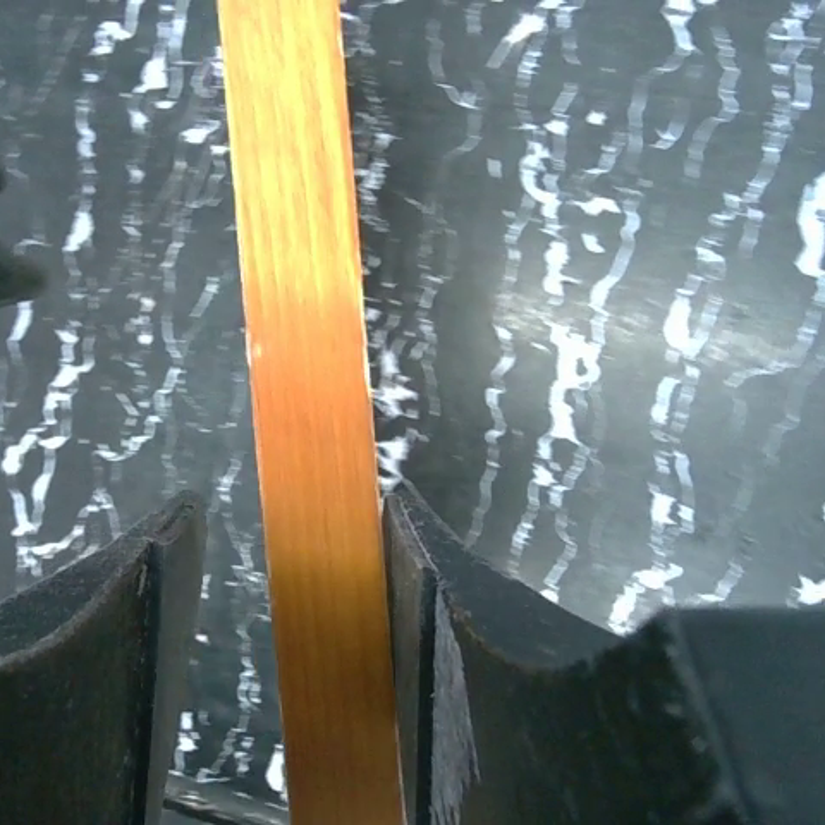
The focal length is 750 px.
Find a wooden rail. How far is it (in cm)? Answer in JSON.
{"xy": [323, 781], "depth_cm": 14.0}
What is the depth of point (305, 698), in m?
0.14
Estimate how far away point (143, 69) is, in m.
0.47
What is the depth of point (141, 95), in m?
0.47
